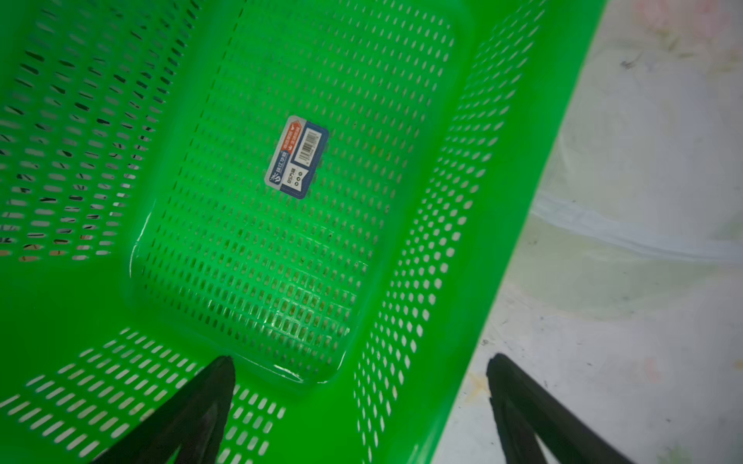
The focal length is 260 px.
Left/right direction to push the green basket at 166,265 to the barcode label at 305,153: right.
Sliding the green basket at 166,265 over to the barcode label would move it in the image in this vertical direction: up.
